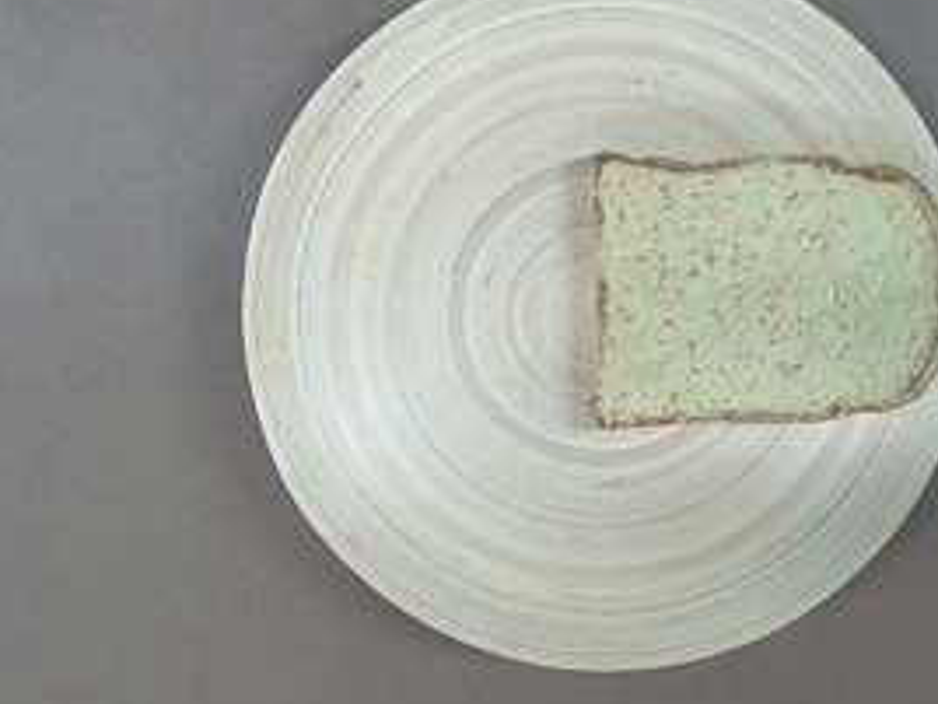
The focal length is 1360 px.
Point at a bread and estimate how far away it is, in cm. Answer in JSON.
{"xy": [771, 292], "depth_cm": 56.1}
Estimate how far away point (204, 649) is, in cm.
62.5
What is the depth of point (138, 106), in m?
0.60
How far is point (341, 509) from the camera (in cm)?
58.3
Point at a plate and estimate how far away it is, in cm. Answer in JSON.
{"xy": [421, 246], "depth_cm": 58.9}
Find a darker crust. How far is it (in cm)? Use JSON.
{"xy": [859, 169], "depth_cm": 54.6}
